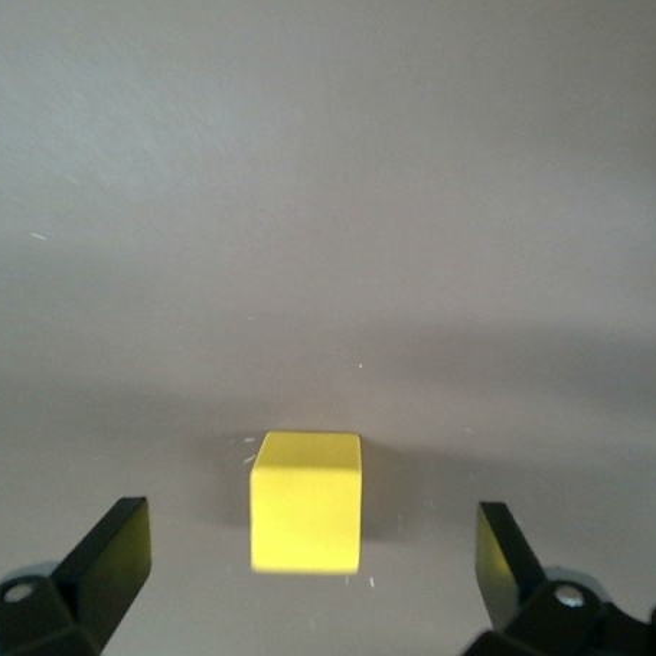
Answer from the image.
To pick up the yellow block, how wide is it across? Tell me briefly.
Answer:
I'd put it at 0.050 m.
